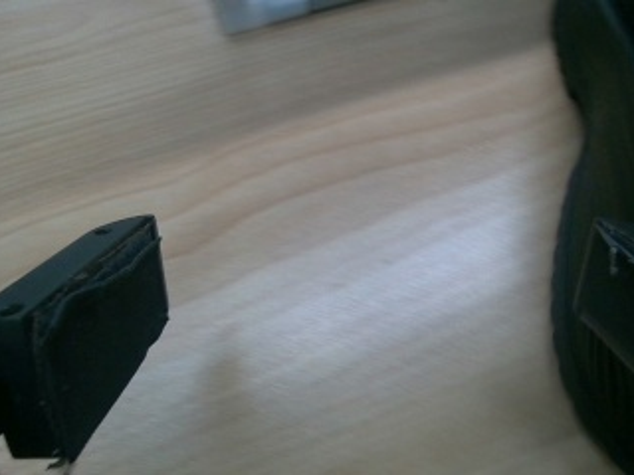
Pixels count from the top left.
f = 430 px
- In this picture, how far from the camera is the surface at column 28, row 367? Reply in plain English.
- The camera is separated from the surface at column 28, row 367 by 2.3 in.
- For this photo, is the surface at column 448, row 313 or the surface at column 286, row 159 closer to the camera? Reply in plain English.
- Depth-wise, of the surface at column 448, row 313 and the surface at column 286, row 159, the nearer is the surface at column 448, row 313.
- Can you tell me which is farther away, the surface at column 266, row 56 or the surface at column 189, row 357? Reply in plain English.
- Between the surface at column 189, row 357 and the surface at column 266, row 56, the one that lies farther from the camera is the surface at column 266, row 56.
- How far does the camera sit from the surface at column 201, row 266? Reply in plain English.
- The estimated depth of the surface at column 201, row 266 from the camera is 5.2 in.
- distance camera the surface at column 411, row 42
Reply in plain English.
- The camera sees the surface at column 411, row 42 at a depth of 6.9 in.
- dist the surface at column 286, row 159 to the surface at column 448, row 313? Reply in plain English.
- From the surface at column 286, row 159 to the surface at column 448, row 313 it is 2.9 in.
